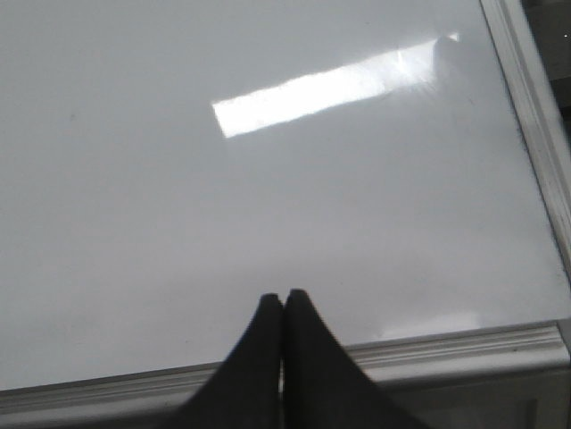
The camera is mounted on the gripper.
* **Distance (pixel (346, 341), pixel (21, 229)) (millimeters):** 188
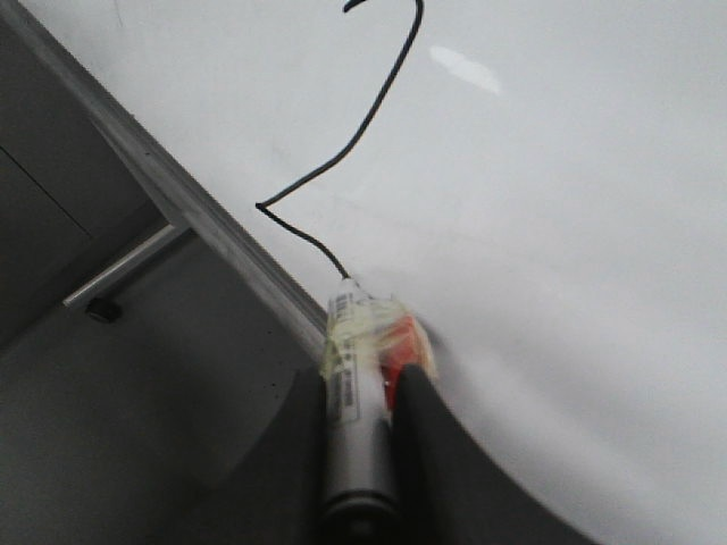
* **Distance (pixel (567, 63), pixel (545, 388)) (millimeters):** 92
